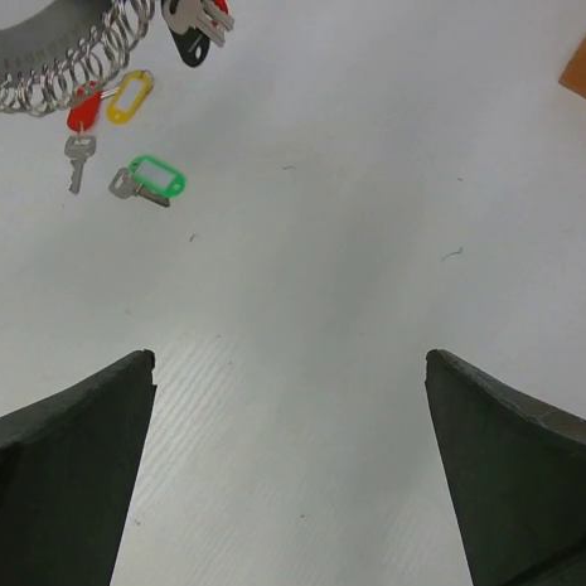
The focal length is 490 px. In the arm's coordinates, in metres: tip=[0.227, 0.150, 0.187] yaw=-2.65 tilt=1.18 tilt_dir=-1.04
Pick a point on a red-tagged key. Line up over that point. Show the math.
Red-tagged key: pixel (82, 119)
Where the gripper would land: (318, 409)
Gap right in the picture ≈ -0.186 m
Gap up in the picture ≈ 0.231 m
Picture right, in the arm's axes = (cos(yaw), sin(yaw)) = (cos(-2.65), sin(-2.65)) = (-0.882, -0.472)
Picture up, in the arm's axes = (-sin(yaw), cos(yaw)) = (0.472, -0.882)
Move = gap right × picture right + gap up × picture up = -0.186 × (-0.882, -0.472) + 0.231 × (0.472, -0.882) = (0.273, -0.116) m
New position = tip + move = (0.227, 0.150) + (0.273, -0.116) = (0.500, 0.034) m
Distance to move = √(0.273² + (-0.116)²) = 0.297 m
Lined up before the move (within 0.02 m)? 0.297 ≥ 0.02, so no
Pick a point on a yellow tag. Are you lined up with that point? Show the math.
Yellow tag: pixel (137, 82)
Where the gripper would land: (318, 409)
Gap right in the picture ≈ -0.143 m
Gap up in the picture ≈ 0.264 m
Picture right, in the arm's axes = (cos(yaw), sin(yaw)) = (cos(-2.65), sin(-2.65)) = (-0.882, -0.472)
Picture up, in the arm's axes = (-sin(yaw), cos(yaw)) = (0.472, -0.882)
Move = gap right × picture right + gap up × picture up = -0.143 × (-0.882, -0.472) + 0.264 × (0.472, -0.882) = (0.251, -0.165) m
New position = tip + move = (0.227, 0.150) + (0.251, -0.165) = (0.478, -0.015) m
Distance to move = √(0.251² + (-0.165)²) = 0.300 m
Lined up (within 0.02 m)? 0.300 ≥ 0.02, so no
